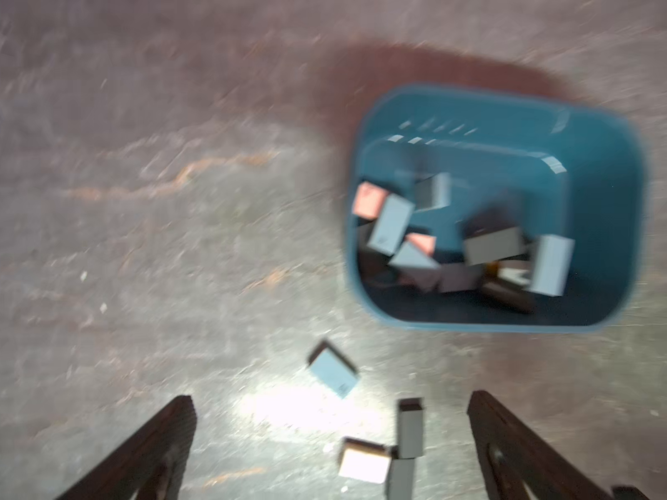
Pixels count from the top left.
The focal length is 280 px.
> Do we move right or left to line up with the grey eraser seen at [497, 245]?
right
> What is the forward (approach-axis) distance from the jaw tips to the blue-grey eraser seen at [330, 368]? Answer in centimetres.
12.0
> Give the along-axis distance from the fingertip plane to the grey eraser seen at [497, 245]. Answer in centimetres.
16.1
